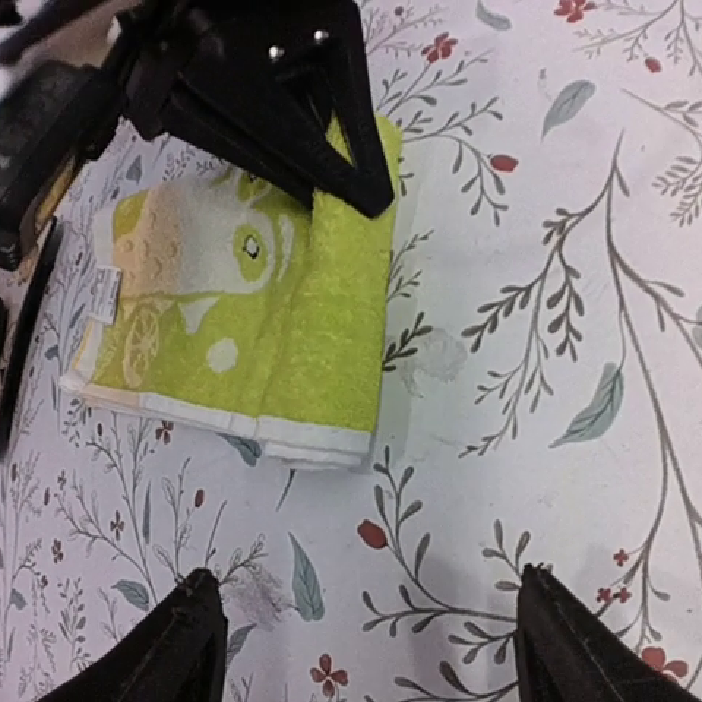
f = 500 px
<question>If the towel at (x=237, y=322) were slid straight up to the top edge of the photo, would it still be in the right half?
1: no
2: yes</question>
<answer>1: no</answer>
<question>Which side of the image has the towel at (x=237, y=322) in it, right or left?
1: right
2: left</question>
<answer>2: left</answer>
